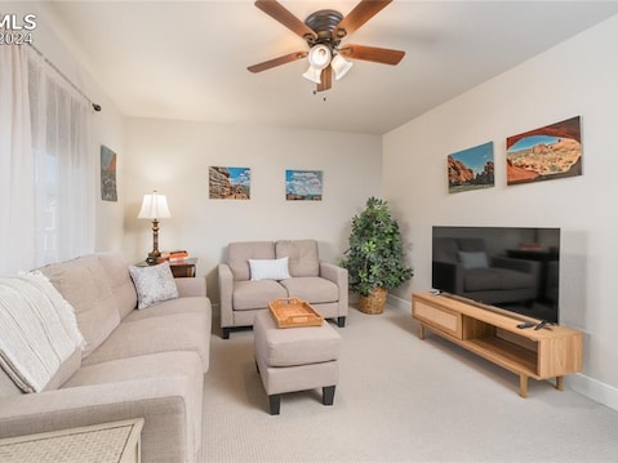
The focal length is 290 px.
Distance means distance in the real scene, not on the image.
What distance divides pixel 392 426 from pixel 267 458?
729mm

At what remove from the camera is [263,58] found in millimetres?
2274

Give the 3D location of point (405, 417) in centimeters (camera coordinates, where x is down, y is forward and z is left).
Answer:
(110, 178, -56)

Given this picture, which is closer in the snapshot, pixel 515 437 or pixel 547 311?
pixel 515 437

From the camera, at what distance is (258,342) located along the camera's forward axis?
6.46ft

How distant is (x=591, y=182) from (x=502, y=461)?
1.82 meters

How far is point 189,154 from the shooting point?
11.9ft

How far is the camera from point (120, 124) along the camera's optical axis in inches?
127

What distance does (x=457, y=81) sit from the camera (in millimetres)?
2803

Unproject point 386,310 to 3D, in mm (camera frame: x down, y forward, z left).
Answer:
(1030, 3909, -984)

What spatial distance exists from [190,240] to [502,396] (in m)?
3.38

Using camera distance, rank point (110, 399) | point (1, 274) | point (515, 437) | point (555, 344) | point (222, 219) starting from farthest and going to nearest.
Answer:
point (222, 219) → point (555, 344) → point (515, 437) → point (1, 274) → point (110, 399)

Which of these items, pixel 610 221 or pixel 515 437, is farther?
pixel 610 221

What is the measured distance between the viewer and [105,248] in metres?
2.80

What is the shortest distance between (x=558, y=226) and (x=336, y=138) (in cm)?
273

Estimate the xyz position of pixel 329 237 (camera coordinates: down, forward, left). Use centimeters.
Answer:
(9, 421, -27)

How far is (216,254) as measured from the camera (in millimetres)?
3743

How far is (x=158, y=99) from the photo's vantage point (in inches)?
117

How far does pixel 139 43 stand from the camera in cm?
201

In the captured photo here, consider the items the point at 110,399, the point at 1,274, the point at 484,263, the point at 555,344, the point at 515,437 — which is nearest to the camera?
the point at 110,399

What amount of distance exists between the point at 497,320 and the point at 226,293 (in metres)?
2.32

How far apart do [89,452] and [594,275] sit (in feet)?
9.23

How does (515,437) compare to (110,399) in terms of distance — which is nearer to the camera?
(110,399)
